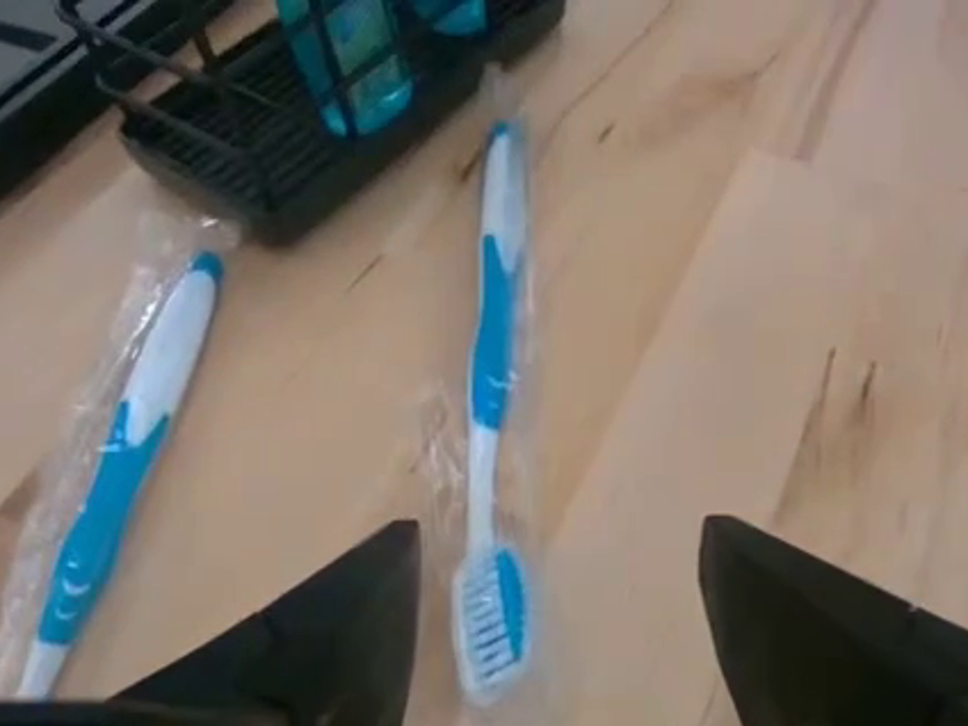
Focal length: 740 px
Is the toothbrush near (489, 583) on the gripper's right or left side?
left

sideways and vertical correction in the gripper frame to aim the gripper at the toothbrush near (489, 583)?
left by 1.3 centimetres; down by 2.7 centimetres

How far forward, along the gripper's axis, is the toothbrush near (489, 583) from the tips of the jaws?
3.2 centimetres

